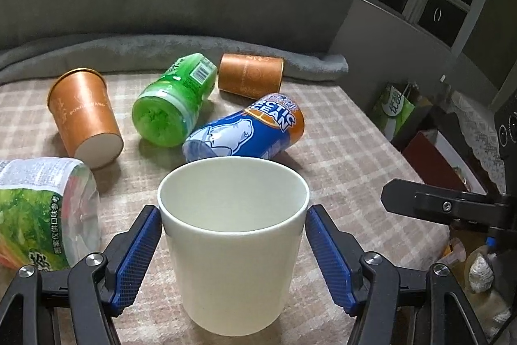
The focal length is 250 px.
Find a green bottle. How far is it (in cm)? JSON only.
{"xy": [164, 112], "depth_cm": 22.9}
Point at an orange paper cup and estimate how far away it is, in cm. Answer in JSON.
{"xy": [77, 99], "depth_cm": 19.9}
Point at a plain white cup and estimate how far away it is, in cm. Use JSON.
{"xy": [233, 214], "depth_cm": 15.3}
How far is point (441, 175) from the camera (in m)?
0.532
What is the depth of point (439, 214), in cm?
9.3
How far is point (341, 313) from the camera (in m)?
0.168
